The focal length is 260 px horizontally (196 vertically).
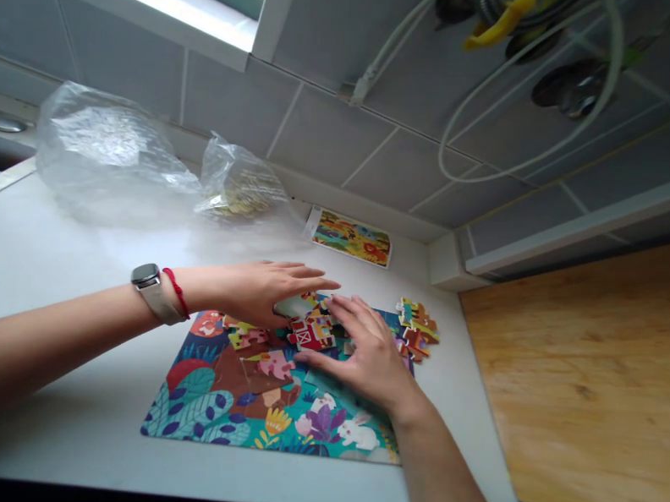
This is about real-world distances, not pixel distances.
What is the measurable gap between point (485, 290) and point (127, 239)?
1.937 ft

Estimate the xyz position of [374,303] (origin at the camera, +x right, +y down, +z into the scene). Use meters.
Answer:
(0.060, 0.111, 0.436)

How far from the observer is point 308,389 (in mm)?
295

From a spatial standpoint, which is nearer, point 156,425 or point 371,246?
point 156,425

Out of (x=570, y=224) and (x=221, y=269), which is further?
(x=570, y=224)

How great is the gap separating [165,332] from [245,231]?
0.721 feet

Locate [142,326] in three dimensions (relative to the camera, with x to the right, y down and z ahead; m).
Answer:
(-0.143, 0.074, 0.169)

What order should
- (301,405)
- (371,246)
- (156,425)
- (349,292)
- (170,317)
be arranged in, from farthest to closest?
(371,246) > (349,292) > (301,405) > (156,425) > (170,317)

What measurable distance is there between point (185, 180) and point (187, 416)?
0.359 m

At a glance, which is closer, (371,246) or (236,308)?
(236,308)

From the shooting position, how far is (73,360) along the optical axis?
0.494 feet

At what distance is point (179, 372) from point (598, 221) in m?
0.553

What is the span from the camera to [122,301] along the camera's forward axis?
16.5 cm

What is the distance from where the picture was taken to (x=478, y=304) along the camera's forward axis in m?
0.521

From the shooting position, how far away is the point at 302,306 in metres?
0.343

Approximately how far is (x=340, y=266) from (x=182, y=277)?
0.948 ft

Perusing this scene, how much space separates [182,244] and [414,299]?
1.296 ft

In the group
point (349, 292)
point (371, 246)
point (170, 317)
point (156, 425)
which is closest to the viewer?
point (170, 317)

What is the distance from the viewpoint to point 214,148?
32.5 cm

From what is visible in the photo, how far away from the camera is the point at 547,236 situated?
45.0 centimetres

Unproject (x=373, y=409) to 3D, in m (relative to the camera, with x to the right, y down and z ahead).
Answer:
(0.045, 0.255, 0.324)

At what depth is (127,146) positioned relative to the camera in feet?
0.923

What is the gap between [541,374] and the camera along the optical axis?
0.399 m
